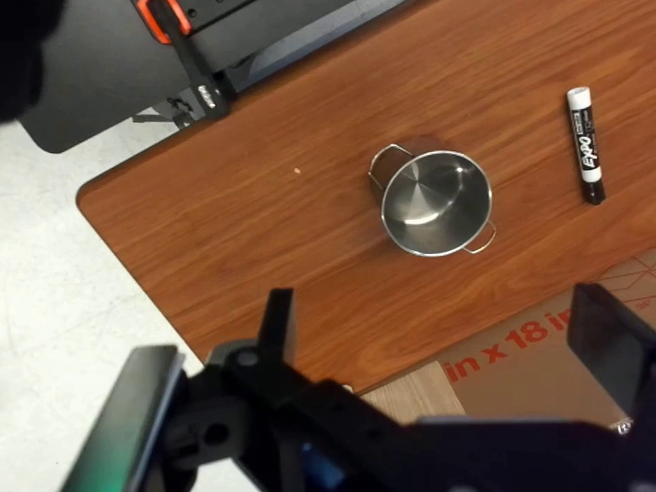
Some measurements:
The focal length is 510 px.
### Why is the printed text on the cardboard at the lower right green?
The printed text on the cardboard is red rather than green.

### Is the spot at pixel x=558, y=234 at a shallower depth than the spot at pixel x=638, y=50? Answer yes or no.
No.

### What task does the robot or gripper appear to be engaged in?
Possibly preparing to manipulate tabletop objects.

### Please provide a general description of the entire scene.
The photo looks down on a brown wood-grain tabletop holding a shiny metal pot with two handles and an Expo marker. Dark gripper parts extend across the bottom of the view, with cardboard bearing red print near the lower right. A pale floor is visible on the left, and a dark surface with a black and orange-red clamp-like item lies at the upper left.

